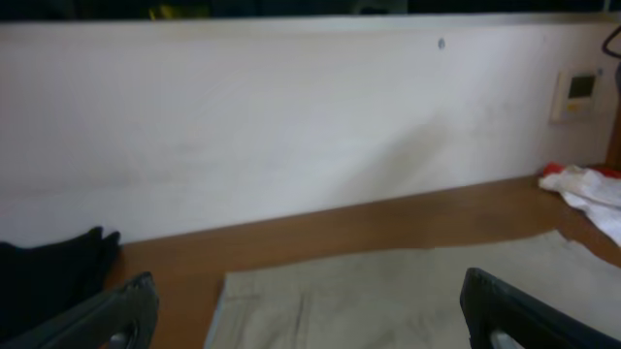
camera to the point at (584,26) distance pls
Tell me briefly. Roughly 29.0 inches from the viewpoint.
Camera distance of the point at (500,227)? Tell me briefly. 23.0 inches or so.
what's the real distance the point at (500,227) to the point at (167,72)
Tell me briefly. Close to 26.0 inches.
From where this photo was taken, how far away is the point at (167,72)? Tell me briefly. 21.1 inches or so.
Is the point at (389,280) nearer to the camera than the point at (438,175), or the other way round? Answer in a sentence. It looks like the point at (389,280) is nearer.
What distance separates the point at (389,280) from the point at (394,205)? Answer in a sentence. It's about 10.3 inches.
